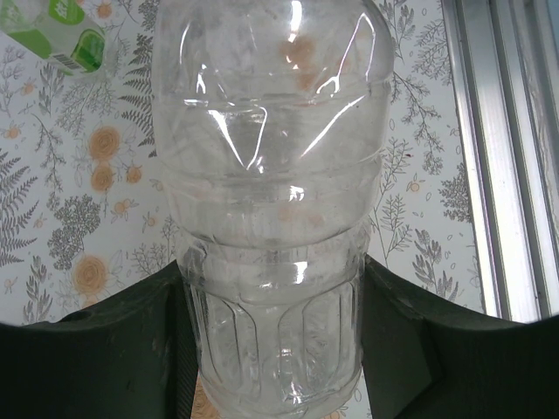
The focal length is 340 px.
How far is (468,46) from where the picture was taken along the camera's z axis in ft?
1.06

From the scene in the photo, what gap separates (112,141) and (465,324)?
40.0cm

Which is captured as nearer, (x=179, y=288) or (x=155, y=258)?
(x=179, y=288)

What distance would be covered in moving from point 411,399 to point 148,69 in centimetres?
41.6

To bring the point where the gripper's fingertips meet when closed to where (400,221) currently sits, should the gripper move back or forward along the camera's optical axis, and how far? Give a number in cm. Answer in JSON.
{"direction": "forward", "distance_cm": 16.0}

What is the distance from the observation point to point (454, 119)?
0.32 m

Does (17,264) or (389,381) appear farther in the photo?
(17,264)

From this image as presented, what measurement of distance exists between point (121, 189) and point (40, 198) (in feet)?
0.35

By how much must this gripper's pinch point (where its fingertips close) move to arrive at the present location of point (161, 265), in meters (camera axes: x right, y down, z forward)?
(-0.118, 0.038, 0.198)

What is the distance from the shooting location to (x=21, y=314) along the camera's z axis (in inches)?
14.53

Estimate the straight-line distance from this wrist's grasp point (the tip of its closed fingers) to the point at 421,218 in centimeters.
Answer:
20.4

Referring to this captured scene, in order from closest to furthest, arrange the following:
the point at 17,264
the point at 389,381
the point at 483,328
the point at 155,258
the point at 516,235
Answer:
the point at 483,328 < the point at 389,381 < the point at 516,235 < the point at 155,258 < the point at 17,264

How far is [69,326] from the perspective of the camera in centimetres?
6.4

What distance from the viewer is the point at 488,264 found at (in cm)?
28.9

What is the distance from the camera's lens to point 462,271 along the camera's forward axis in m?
0.29

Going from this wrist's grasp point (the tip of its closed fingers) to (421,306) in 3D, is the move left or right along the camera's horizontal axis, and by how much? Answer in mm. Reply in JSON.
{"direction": "right", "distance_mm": 33}

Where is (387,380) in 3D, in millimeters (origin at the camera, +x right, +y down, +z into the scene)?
(31, 47, 94)

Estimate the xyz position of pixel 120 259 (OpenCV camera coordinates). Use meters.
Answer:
(-0.164, 0.052, 0.357)

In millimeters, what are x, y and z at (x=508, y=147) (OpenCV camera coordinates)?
(208, -56, 302)

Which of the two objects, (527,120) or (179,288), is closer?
(179,288)

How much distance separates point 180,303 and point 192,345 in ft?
0.07

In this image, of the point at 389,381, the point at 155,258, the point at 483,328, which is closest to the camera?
the point at 483,328

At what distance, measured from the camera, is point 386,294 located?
0.10 m

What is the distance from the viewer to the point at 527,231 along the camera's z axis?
0.945ft

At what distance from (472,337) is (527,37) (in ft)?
1.25

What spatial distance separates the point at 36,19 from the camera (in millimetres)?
305

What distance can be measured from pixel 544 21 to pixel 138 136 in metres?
0.42
